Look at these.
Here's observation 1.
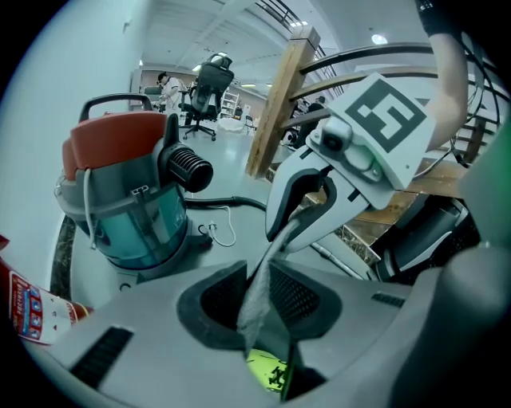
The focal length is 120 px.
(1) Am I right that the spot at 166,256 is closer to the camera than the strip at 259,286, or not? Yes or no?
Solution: no
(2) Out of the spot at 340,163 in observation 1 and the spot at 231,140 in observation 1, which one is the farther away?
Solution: the spot at 231,140 in observation 1
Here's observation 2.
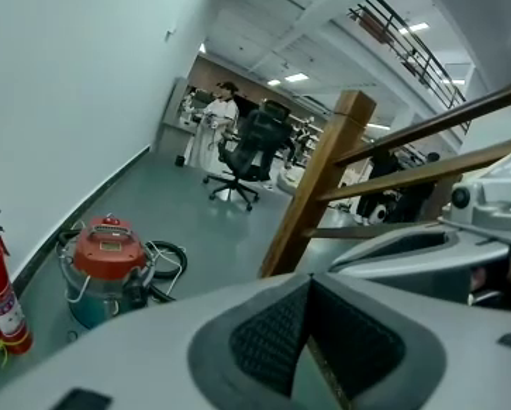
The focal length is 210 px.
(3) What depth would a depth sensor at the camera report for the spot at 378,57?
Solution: 94.0 inches
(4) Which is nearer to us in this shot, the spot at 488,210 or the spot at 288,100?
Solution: the spot at 488,210
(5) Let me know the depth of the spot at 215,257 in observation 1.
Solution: 16.9 inches
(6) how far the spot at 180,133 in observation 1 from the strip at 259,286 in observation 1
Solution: 83.9 inches
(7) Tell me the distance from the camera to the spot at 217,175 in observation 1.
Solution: 35.3 inches
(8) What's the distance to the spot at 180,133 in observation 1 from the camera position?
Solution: 59.1 inches
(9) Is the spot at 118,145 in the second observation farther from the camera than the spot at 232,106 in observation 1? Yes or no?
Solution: no
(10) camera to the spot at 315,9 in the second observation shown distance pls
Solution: 67.6 inches
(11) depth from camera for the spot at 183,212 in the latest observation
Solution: 72.5 inches
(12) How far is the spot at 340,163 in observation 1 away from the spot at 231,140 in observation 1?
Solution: 90.9 inches
